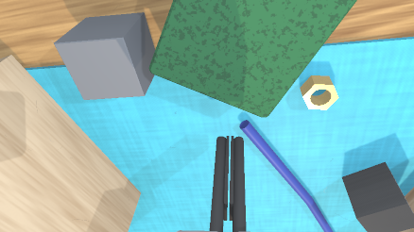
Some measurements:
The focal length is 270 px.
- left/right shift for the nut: Right by 2 in
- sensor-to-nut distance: 6 in
